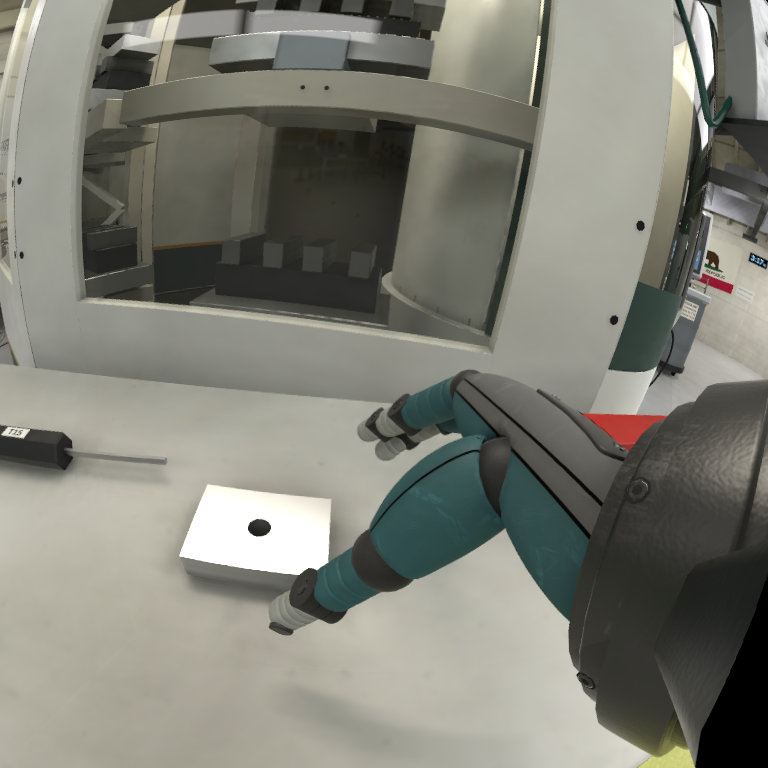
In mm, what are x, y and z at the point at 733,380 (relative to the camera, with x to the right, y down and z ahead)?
(5828, -58, 4148)

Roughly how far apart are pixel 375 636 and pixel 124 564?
13.0cm

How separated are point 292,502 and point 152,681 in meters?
0.117

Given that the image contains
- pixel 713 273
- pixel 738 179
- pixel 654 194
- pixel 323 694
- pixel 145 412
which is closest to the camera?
pixel 323 694

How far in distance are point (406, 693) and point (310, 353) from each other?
389mm

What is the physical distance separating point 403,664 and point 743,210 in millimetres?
9416

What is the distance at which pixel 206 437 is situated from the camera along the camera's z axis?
0.240m

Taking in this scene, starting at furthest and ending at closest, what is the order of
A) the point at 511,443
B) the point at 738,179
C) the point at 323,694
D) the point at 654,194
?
the point at 738,179 > the point at 654,194 > the point at 323,694 > the point at 511,443

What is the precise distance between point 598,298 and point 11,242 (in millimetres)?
991

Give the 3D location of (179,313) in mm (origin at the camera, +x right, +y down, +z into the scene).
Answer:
(-271, -93, 429)

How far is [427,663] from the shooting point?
5.02 inches

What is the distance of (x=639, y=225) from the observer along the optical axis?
1.143ft

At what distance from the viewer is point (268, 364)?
0.460 m

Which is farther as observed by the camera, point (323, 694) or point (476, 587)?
point (476, 587)

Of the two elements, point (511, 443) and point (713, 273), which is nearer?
point (511, 443)

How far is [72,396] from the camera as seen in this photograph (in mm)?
244

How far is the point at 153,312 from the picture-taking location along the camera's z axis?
42.8 centimetres

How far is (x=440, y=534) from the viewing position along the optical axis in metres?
0.075

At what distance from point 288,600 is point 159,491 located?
0.138 m

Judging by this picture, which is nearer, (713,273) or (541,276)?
(541,276)

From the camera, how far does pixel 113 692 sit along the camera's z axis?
0.266 feet

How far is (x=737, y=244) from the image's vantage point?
531.5cm

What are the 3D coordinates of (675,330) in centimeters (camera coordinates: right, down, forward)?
(330.3, -60.6, 321.3)
